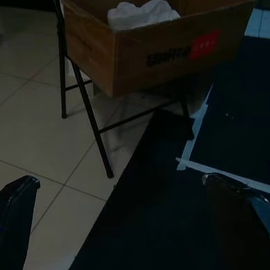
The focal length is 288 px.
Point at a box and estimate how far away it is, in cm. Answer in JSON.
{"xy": [155, 44], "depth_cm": 69.0}
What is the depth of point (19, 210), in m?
0.085
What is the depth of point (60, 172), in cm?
109.8
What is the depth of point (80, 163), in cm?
112.5
